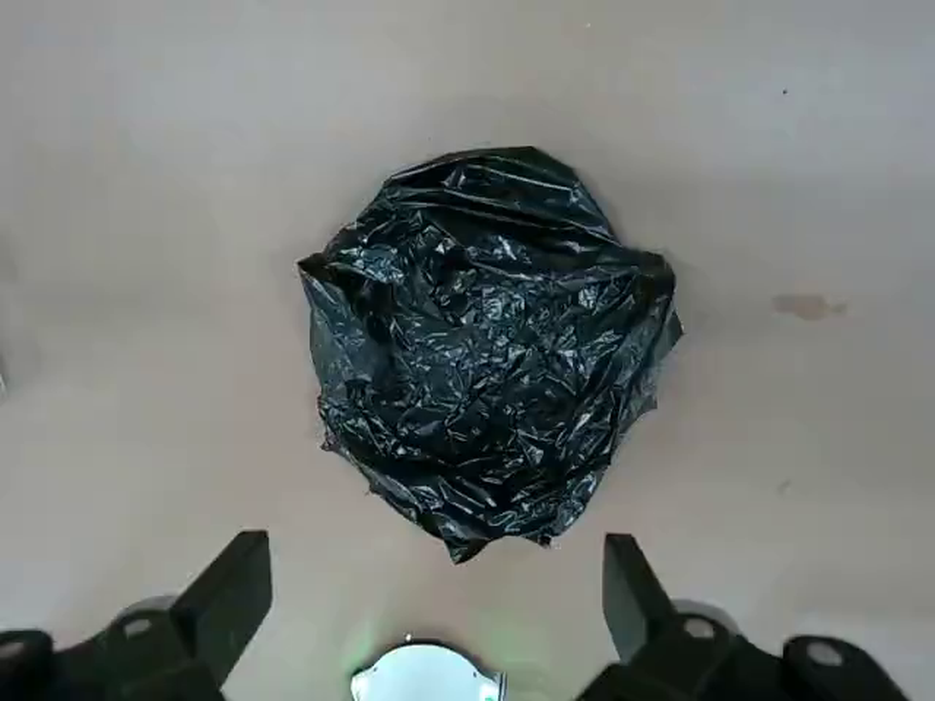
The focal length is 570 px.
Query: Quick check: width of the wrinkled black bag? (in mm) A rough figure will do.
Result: 323
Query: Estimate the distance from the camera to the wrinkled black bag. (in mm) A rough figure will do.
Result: 545
